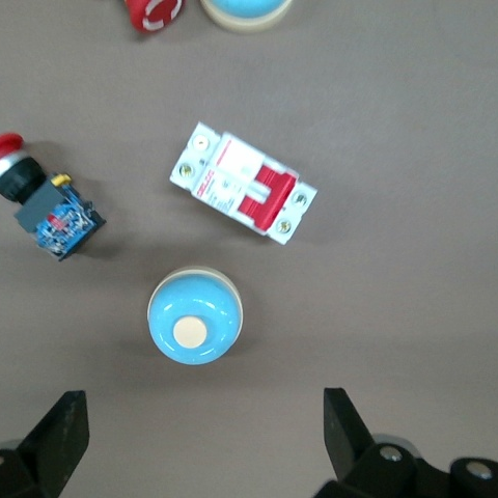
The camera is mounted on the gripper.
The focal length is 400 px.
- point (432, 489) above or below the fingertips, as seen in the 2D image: below
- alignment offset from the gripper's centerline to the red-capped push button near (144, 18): 1.5 inches to the left / 7.3 inches up
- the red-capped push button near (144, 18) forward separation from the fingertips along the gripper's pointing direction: 3.4 inches
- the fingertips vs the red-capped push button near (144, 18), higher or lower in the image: lower
